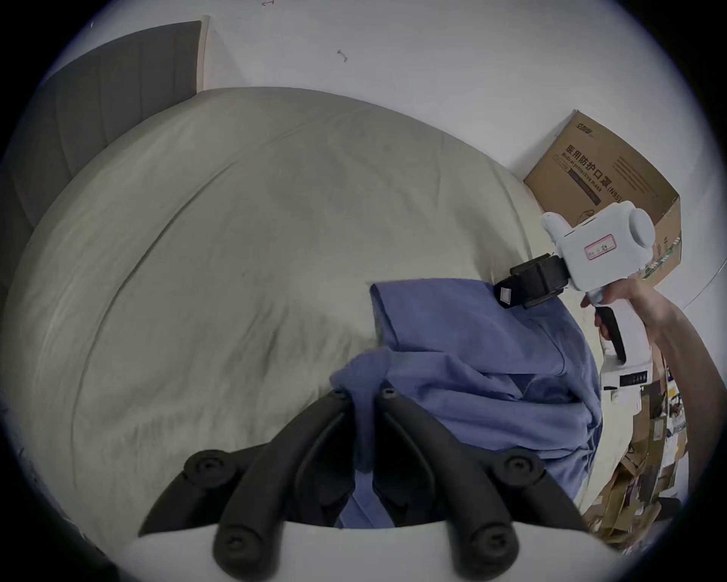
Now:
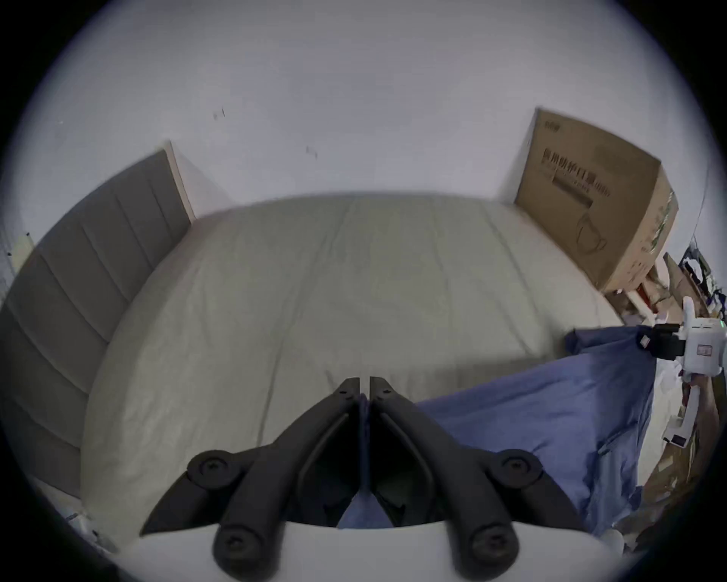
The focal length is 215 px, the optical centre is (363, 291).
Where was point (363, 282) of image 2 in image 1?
[350, 146]
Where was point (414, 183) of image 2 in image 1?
[431, 118]
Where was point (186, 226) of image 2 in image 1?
[191, 94]
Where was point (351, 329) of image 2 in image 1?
[321, 169]
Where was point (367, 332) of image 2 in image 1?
[338, 175]
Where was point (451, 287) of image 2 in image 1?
[444, 185]
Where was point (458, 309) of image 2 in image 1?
[446, 201]
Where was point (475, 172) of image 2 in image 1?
[495, 135]
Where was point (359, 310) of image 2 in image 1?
[337, 160]
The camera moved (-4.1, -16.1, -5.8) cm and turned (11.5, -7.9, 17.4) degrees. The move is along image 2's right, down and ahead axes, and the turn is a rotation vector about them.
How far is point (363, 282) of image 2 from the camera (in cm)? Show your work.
Match in image 1: (350, 146)
Lens distortion: too large to triangulate
Depth by eye ≈ 44.2 cm
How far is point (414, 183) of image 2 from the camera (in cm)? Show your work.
Match in image 1: (431, 118)
Lens distortion: too large to triangulate
Depth by eye ≈ 78.9 cm
